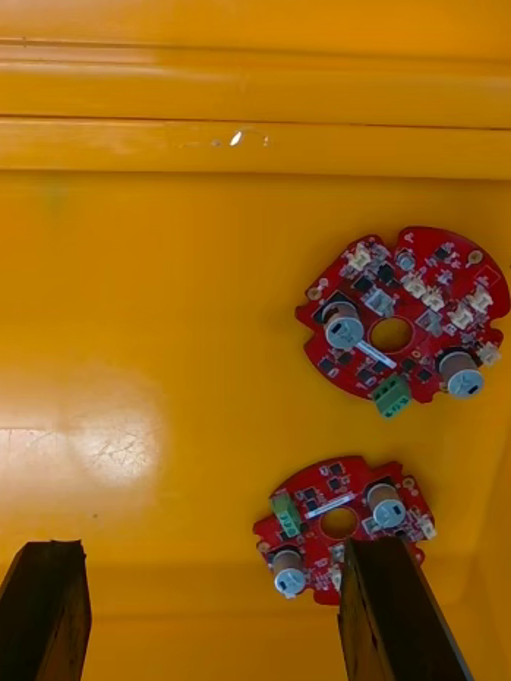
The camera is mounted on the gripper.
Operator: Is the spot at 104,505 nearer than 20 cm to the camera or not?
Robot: No
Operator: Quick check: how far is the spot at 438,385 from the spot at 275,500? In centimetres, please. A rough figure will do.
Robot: 10
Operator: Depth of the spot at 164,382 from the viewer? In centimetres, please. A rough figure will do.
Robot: 27
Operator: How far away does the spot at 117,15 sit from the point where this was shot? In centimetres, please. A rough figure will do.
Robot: 20
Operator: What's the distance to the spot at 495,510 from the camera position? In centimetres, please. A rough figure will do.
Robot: 33
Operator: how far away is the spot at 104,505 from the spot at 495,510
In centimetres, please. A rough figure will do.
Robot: 21
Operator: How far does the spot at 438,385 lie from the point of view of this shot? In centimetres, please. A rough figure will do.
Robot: 28
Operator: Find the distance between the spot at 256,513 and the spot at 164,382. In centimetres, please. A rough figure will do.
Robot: 9
